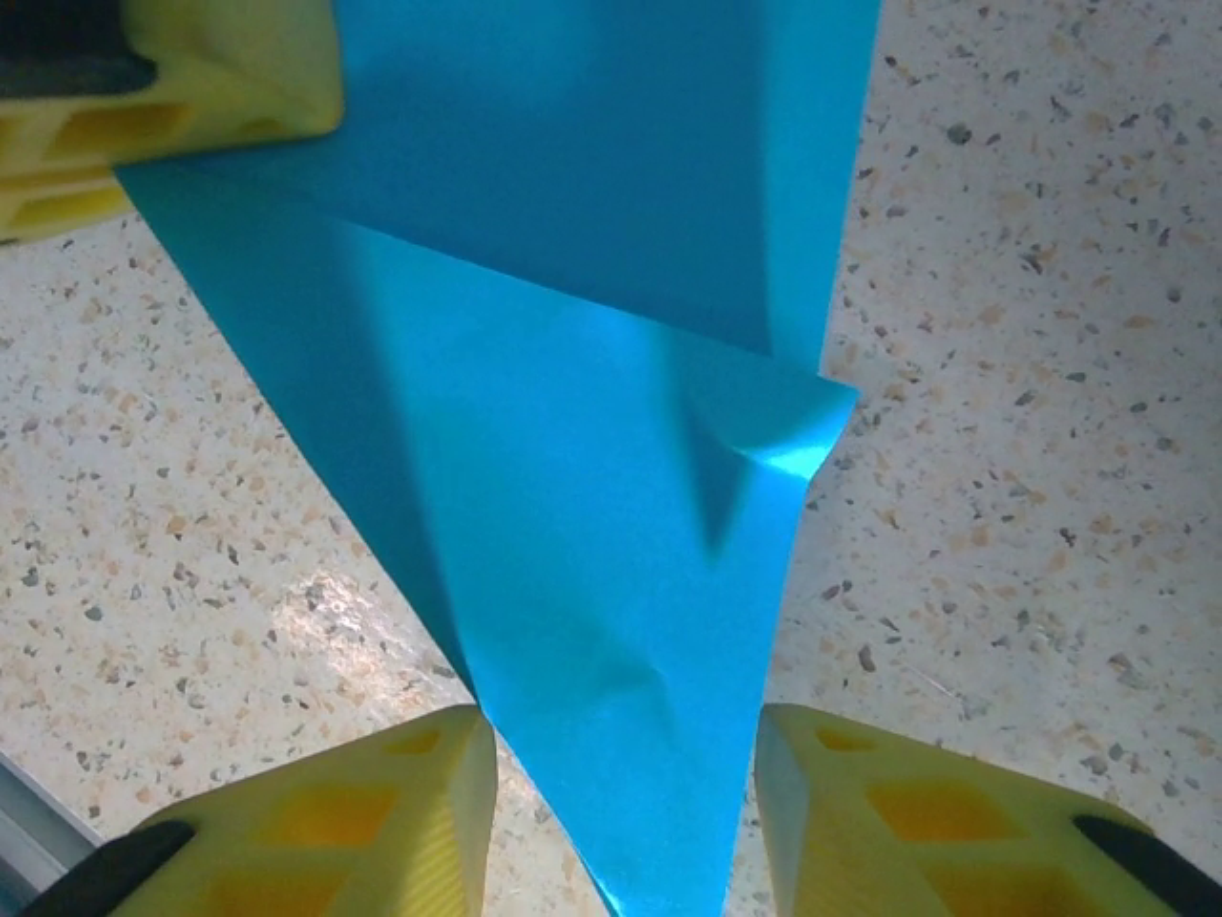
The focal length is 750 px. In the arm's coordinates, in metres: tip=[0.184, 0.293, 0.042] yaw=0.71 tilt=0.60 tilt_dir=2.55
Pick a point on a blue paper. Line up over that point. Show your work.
Blue paper: at (499, 297)
Where the gripper would land: (653, 703)
Gap right in the image ≈ -0.024 m
Gap up in the image ≈ 0.066 m
Image right, in the arm's axes = (cos(yaw), sin(yaw)) = (cos(0.71), sin(0.71)) = (0.758, 0.652)
Image up, in the arm's axes = (-sin(yaw), cos(yaw)) = (-0.652, 0.758)
Move = gap right * image right + gap up * image up = -0.024 * (0.758, 0.652) + 0.066 * (-0.652, 0.758) = (-0.061, 0.034) m
Goal = tip + move = (0.184, 0.293) + (-0.061, 0.034) = (0.123, 0.327) m
Distance to move = sqrt((-0.061)^2 + 0.034^2) = 0.070 m
Lined up before the move (within 0.02 m)? 0.070 >= 0.02, so no
